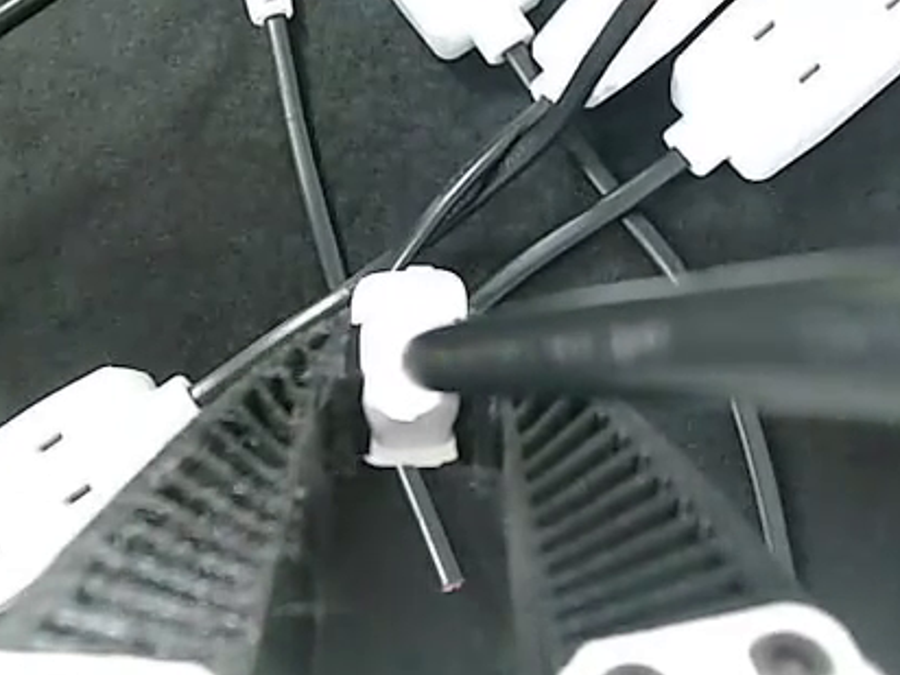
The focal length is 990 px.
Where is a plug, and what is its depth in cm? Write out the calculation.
Position in the image: (398, 324)
Edge pixels: (410, 267), (410, 466)
Apparent span = 466 − 267 = 199 px
Actual span ≈ 2.6 cm
Depth = focal length × actual span / apparent span = 990 × 2.6 / 199 = 12.9 cm
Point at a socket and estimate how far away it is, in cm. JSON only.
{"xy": [40, 479], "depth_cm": 19.0}
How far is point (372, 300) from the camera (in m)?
0.132
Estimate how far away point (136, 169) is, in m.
0.227
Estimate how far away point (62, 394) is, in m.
0.197
